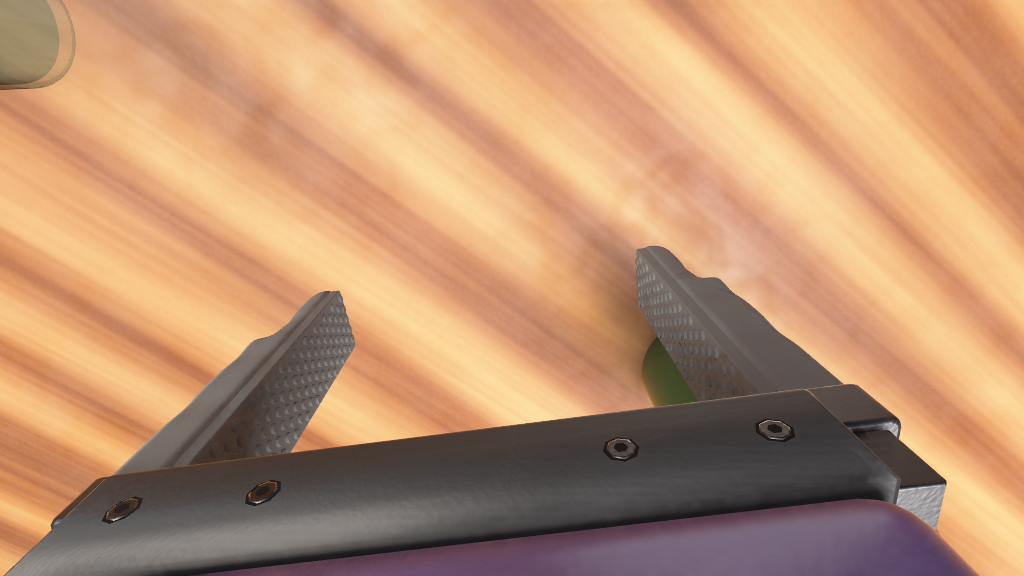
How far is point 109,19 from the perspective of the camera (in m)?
0.238

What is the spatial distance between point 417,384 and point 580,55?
215 millimetres

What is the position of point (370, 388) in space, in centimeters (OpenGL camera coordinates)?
(-9.2, -6.5, -31.6)

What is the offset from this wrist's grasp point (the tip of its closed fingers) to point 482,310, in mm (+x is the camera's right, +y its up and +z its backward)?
(-10, -10, -111)

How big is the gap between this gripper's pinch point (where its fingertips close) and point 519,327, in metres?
0.118

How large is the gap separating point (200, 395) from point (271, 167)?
0.587 ft

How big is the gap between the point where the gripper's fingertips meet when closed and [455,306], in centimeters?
11.3

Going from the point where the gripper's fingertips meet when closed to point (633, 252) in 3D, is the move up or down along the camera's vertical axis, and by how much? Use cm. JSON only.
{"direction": "up", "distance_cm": 2.5}

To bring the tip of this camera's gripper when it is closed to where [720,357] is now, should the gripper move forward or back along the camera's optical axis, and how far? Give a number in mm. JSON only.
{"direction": "back", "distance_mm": 77}

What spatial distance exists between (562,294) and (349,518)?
0.238 meters

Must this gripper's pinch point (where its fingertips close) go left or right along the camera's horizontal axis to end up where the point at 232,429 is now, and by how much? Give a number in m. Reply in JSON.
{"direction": "left", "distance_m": 0.055}

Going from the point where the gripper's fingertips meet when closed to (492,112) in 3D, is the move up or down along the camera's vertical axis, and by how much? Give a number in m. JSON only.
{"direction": "up", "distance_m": 0.096}

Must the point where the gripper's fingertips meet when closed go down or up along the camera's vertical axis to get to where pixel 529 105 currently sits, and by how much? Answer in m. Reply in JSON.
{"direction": "up", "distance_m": 0.099}

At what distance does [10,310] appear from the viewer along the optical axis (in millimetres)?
293

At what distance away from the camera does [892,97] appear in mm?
255

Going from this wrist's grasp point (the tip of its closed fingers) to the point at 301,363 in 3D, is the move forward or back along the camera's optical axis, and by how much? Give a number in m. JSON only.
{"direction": "back", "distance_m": 0.040}

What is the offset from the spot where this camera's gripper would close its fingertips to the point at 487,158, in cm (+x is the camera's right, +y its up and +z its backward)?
(-0.5, 7.4, -7.9)

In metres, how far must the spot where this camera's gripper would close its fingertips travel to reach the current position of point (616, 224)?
0.121

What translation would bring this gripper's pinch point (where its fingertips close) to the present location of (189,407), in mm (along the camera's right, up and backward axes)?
(-69, -24, 69)

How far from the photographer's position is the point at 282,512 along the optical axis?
2.55 inches
